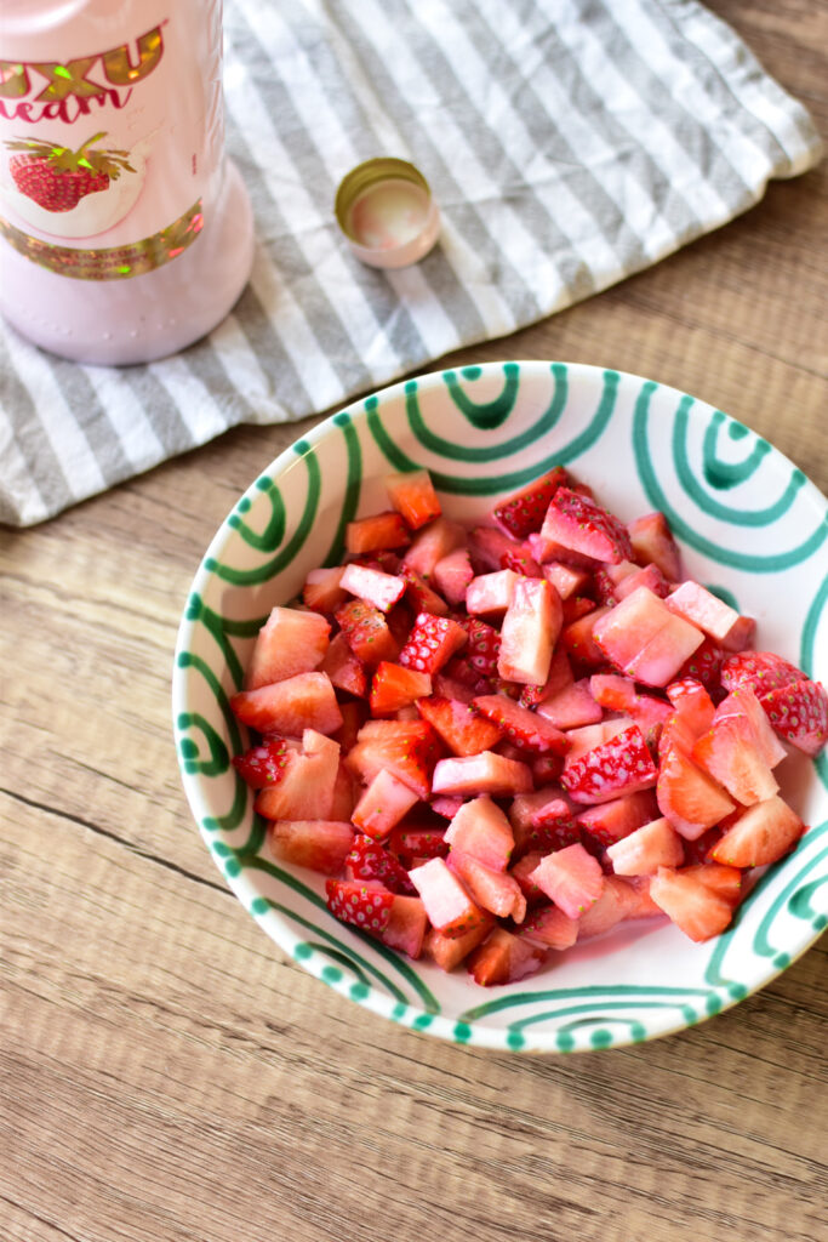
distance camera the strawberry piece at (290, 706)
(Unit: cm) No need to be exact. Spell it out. forty-one centimetres
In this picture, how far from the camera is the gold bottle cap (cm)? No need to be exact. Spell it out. fifty-two centimetres
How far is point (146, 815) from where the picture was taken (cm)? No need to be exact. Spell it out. forty-six centimetres
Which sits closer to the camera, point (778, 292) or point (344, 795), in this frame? point (344, 795)
